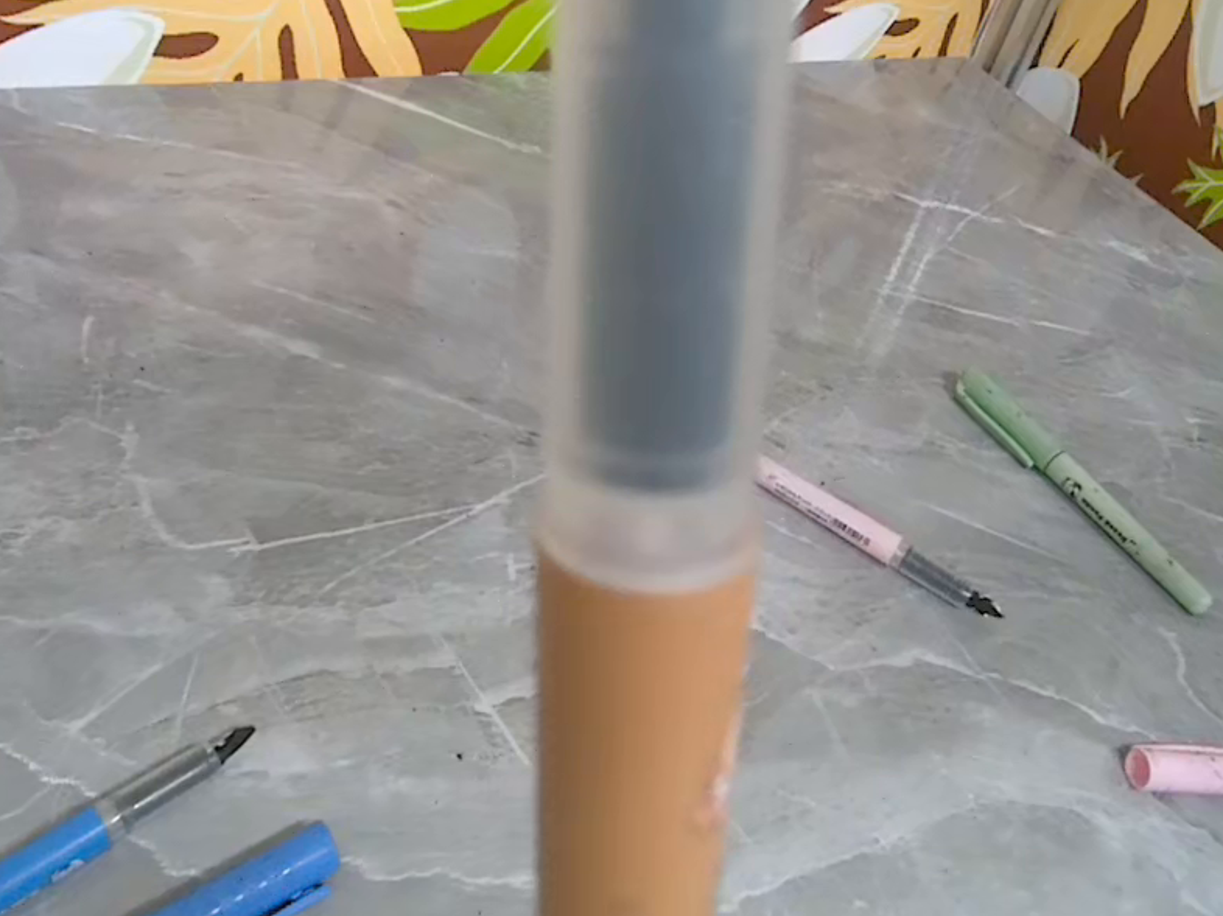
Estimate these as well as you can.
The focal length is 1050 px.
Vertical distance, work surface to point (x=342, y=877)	0.0 centimeters
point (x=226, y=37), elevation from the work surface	1.7 centimeters
